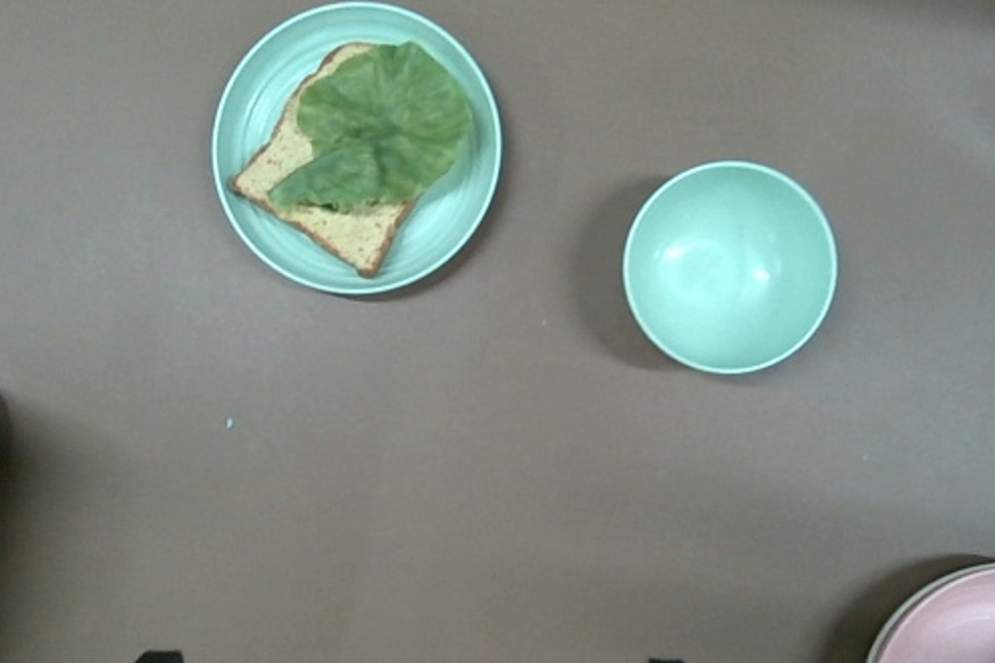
Input: Please work out how wide the light blue plate near (290, 51) is. Give it in m.
Output: 0.198
